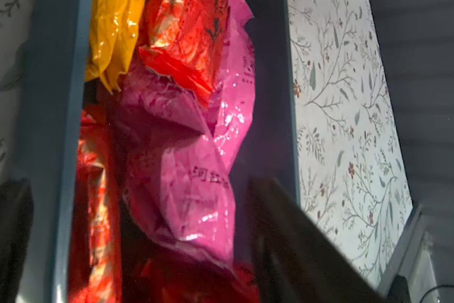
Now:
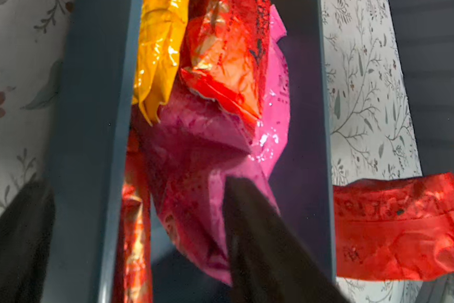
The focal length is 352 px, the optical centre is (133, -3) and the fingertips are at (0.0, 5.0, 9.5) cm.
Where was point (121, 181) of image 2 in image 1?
[75, 150]
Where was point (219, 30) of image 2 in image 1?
[177, 10]
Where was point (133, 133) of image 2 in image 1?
[99, 106]
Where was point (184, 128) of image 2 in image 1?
[145, 108]
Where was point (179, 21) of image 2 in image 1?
out of view
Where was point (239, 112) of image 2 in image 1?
[194, 87]
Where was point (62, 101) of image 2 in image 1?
[28, 82]
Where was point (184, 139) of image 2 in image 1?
[145, 118]
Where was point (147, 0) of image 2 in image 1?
out of view
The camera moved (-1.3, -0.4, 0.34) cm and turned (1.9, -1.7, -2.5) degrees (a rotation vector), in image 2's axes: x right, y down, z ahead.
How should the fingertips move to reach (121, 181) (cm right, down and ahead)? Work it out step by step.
Same point in image 1: (75, 150)
Lens distortion: small
Without the rotation = (75, 150) rotated by (-1.9, 1.7, 2.5) degrees = (78, 161)
Disparity in x = 78 - 121 = -43 px
Pixels from centre = 78 - 133 = -55 px
Depth = (focal length · move right - pixels from centre · move ahead) / disparity = (352 · (-1.3) - (-55) · 0.34) / (-43) = (-457.6 - (-18.7)) / (-43) = -438.9 / (-43) = 10.2 cm
Right of the camera ≈ -0.3 cm
Down from the camera ≈ 5.0 cm
Offset = (right, down, depth) - fingertips = (-0.3, 5.0, 10.2) - (0.0, 5.0, 9.5) = (-0.3, 0.0, 0.7) cm
Between the fingers? maybe
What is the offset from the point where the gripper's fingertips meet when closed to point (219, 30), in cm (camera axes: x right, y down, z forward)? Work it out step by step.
Same point in image 1: (177, 10)
Lens distortion: small
Without the rotation = (177, 10) rotated by (-1.9, 1.7, 2.5) degrees = (187, 24)
Disparity in x = 187 - 219 = -32 px
Pixels from centre = 187 - 133 = 54 px
Depth = (focal length · move right - pixels from centre · move ahead) / disparity = (352 · (-1.3) - 54 · 0.34) / (-32) = (-457.6 - 18.36) / (-32) = -475.96 / (-32) = 14.9 cm
Right of the camera = (x - centre x) · depth / focal length = (219 - 133) · 14.9 / 352 = 3.6 cm
Down from the camera = (y - centre y) · depth / focal length = (30 - (-3)) · 14.9 / 352 = 1.4 cm
Offset = (right, down, depth) - fingertips = (3.6, 1.4, 14.9) - (0.0, 5.0, 9.5) = (3.6, -3.6, 5.4) cm
Between the fingers? no
